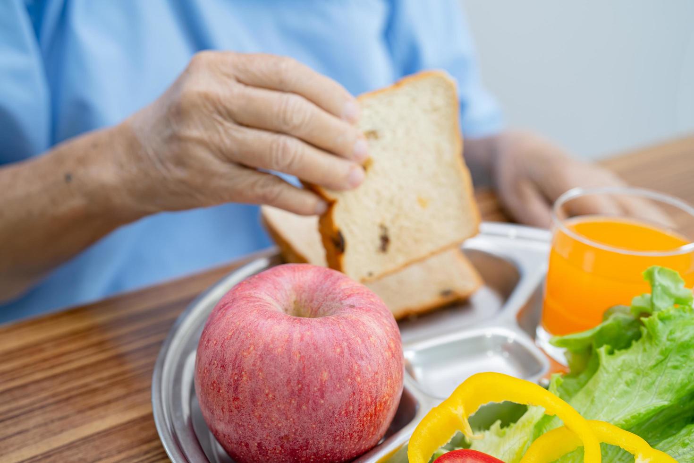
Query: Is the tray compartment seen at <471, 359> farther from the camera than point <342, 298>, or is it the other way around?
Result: The tray compartment seen at <471, 359>.
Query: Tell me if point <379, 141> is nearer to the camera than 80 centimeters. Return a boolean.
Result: True
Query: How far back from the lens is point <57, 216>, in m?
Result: 0.390 meters.
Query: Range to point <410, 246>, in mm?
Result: 388 millimeters.
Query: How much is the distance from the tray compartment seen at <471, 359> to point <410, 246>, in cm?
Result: 6.0 centimeters.
